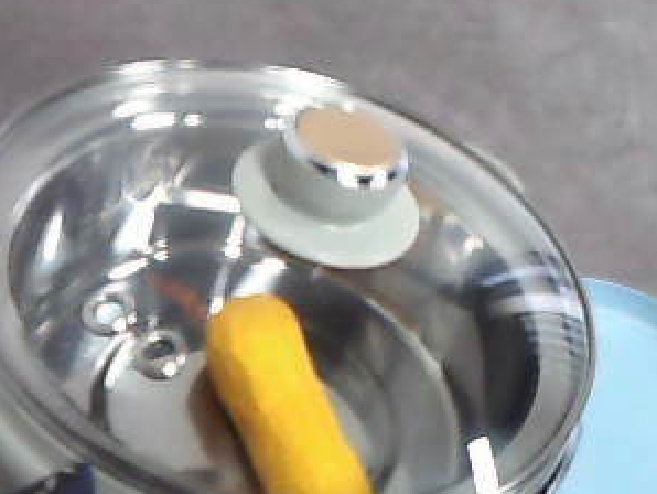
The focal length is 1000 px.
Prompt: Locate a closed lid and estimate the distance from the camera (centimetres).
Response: (325,184), 33.7 cm

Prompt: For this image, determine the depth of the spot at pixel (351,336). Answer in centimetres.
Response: Estimated at 47.4 cm.

